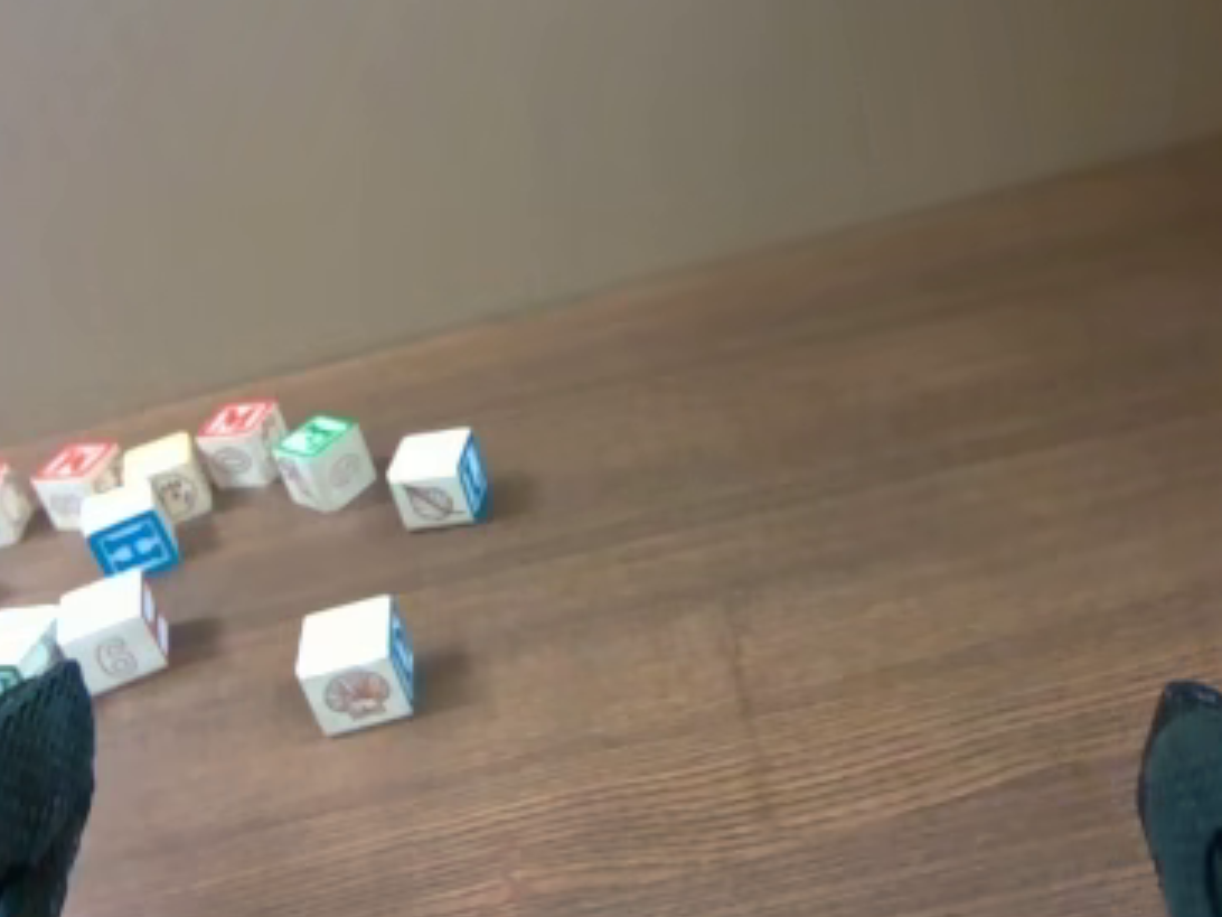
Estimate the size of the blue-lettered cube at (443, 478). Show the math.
True size ≈ 3.8 cm
Edges: (390, 486), (483, 473)
Size in pixels = √((483 − 390)² + (486 − 473)²) = 94 px
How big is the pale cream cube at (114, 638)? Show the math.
True size ≈ 3.8 cm
Edges: (94, 585), (130, 680)
Size in pixels = √((130 − 94)² + (680 − 585)²) = 102 px
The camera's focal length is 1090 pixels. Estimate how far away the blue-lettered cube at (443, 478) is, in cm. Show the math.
Depth = focal length × true size / size in pixels = 1090 × 3.8 / 94 = 44.1 cm
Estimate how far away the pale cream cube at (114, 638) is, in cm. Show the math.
Depth = focal length × true size / size in pixels = 1090 × 3.8 / 102 = 40.6 cm
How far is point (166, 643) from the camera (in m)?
0.41
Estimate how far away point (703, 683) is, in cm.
34.5
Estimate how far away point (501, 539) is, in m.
0.44
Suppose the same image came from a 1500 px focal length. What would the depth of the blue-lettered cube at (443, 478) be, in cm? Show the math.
Depth = focal length × true size / size in pixels = 1500 × 3.8 / 94 = 60.6 cm
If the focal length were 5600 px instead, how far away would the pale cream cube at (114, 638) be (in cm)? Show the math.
Depth = focal length × true size / size in pixels = 5600 × 3.8 / 102 = 208.6 cm
